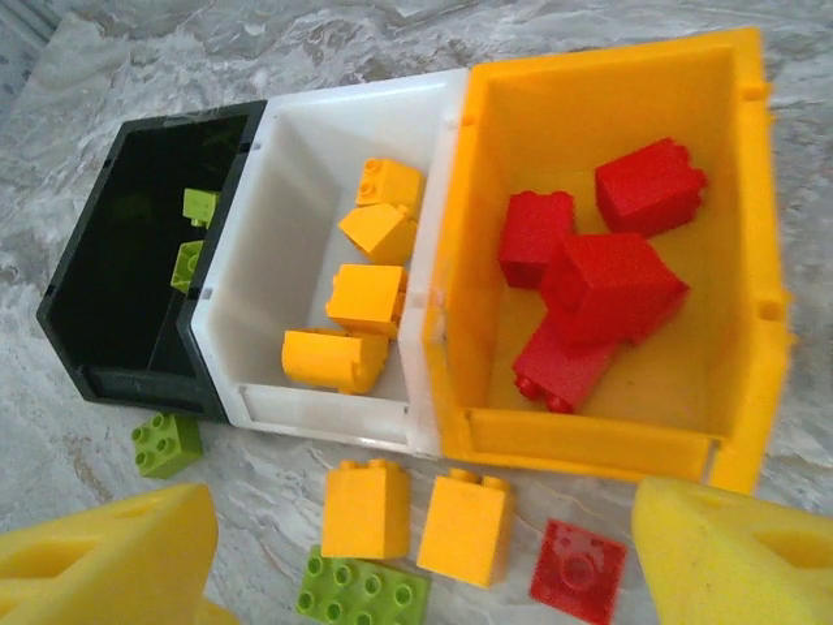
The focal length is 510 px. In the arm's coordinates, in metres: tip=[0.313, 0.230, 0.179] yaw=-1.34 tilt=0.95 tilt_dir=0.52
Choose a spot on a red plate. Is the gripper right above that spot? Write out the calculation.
Red plate: pixel (577, 569)
Where the gripper would land: (545, 534)
Offset right in the picture ≈ 0.010 m
Offset up in the picture ≈ -0.013 m
Picture right, in the arm's axes = (cos(yaw), sin(yaw)) = (cos(-1.34), sin(-1.34)) = (0.229, -0.973)
Picture up, in the arm's axes = (-sin(yaw), cos(yaw)) = (0.973, 0.229)
Move = offset right × picture right + offset up × picture up = 0.010 × (0.229, -0.973) + (-0.013) × (0.973, 0.229) = (-0.010, -0.013) m
New position = tip + move = (0.313, 0.230) + (-0.010, -0.013) = (0.303, 0.217) m
Distance to move = √((-0.010)² + (-0.013)²) = 0.016 m
Lined up (within 0.02 m)? 0.016 < 0.02, so yes
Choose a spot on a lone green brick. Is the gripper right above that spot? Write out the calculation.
Lone green brick: pixel (165, 443)
Where the gripper would land: (545, 534)
Offset right in the picture ≈ -0.215 m
Offset up in the picture ≈ 0.055 m
Picture right, in the arm's axes = (cos(yaw), sin(yaw)) = (cos(-1.34), sin(-1.34)) = (0.229, -0.973)
Picture up, in the arm's axes = (-sin(yaw), cos(yaw)) = (0.973, 0.229)
Move = offset right × picture right + offset up × picture up = -0.215 × (0.229, -0.973) + 0.055 × (0.973, 0.229) = (0.004, 0.222) m
New position = tip + move = (0.313, 0.230) + (0.004, 0.222) = (0.317, 0.452) m
Distance to move = √(0.004² + 0.222²) = 0.222 m
Lined up (within 0.02 m)? 0.222 ≥ 0.02, so no
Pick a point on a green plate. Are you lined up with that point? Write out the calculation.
Green plate: pixel (361, 593)
Where the gripper would land: (545, 534)
Offset right in the picture ≈ -0.092 m
Offset up in the picture ≈ -0.023 m
Picture right, in the arm's axes = (cos(yaw), sin(yaw)) = (cos(-1.34), sin(-1.34)) = (0.229, -0.973)
Picture up, in the arm's axes = (-sin(yaw), cos(yaw)) = (0.973, 0.229)
Move = offset right × picture right + offset up × picture up = -0.092 × (0.229, -0.973) + (-0.023) × (0.973, 0.229) = (-0.043, 0.084) m
New position = tip + move = (0.313, 0.230) + (-0.043, 0.084) = (0.270, 0.314) m
Distance to move = √((-0.043)² + 0.084²) = 0.094 m
Lined up (within 0.02 m)? 0.094 ≥ 0.02, so no
